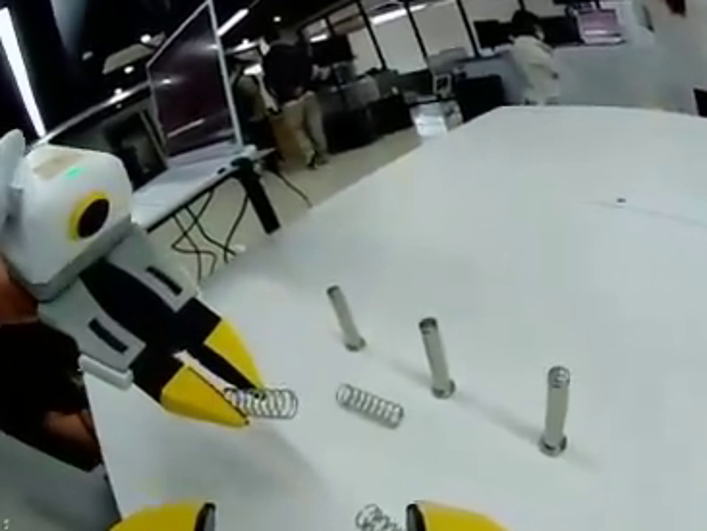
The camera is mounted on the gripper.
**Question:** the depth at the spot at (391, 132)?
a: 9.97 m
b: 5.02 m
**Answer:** b

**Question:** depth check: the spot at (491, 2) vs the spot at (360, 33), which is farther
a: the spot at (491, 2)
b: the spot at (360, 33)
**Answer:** b

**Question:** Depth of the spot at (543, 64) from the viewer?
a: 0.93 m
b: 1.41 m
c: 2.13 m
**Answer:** c

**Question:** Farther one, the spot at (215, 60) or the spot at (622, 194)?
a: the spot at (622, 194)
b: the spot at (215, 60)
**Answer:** b

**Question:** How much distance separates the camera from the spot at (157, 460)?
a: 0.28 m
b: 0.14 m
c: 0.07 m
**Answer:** a

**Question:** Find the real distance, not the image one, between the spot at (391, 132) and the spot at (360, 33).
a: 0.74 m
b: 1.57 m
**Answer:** b

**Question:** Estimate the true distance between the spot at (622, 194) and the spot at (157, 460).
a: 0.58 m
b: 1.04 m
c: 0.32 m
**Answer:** a

